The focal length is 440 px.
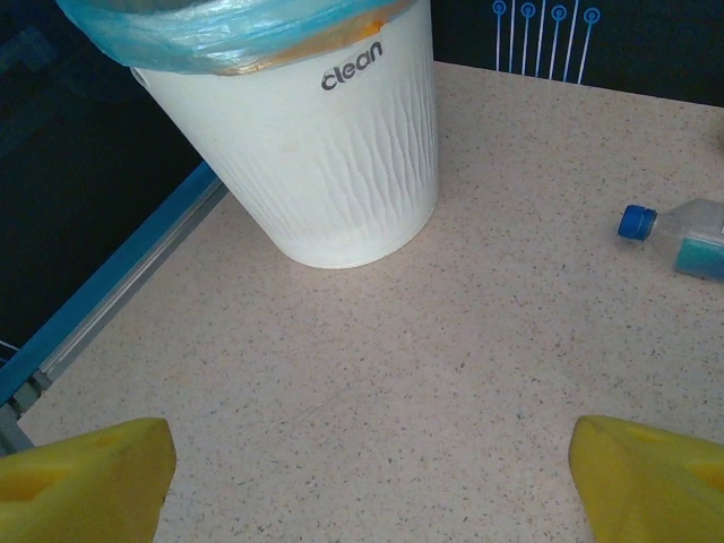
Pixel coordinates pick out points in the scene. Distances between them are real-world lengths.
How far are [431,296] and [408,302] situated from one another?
0.02 m

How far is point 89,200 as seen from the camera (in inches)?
22.20

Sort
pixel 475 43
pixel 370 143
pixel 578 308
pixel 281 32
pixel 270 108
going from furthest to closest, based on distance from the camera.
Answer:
pixel 475 43 → pixel 578 308 → pixel 370 143 → pixel 270 108 → pixel 281 32

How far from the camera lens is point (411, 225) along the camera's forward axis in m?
0.47

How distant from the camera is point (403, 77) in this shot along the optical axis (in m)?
0.33

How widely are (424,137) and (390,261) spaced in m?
0.14

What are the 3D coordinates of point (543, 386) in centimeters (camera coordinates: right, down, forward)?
(15.4, 9.4, 37.7)

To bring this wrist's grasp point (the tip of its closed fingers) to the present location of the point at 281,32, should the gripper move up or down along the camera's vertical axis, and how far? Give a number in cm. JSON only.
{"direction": "up", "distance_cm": 17.4}

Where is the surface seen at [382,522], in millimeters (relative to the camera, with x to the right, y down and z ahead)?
(15, 196, 351)

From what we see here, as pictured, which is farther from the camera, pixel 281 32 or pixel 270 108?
pixel 270 108

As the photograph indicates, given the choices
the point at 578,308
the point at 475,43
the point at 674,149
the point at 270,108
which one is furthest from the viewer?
the point at 475,43

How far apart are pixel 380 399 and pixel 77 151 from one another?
465 mm

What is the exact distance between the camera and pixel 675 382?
0.35 meters

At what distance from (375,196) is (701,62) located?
1.272 ft

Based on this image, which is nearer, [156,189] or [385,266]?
[385,266]

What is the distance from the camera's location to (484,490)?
34.6 centimetres

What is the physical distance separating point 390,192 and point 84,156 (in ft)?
1.30

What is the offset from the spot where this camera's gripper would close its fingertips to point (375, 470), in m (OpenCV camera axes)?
(0.008, 0.130, 0.280)

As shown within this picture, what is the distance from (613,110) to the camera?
1.717 feet

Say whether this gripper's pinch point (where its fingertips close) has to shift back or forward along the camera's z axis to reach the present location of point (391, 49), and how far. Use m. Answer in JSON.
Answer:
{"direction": "forward", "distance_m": 0.213}

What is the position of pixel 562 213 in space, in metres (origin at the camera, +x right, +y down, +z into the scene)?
(0.210, -0.066, 0.464)

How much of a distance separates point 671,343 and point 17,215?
68.5 cm

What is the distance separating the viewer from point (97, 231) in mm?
586

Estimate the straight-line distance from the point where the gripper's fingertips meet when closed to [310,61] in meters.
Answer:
0.25

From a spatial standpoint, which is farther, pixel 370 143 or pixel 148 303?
pixel 148 303

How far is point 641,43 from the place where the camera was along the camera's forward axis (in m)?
0.48

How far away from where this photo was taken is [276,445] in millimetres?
405
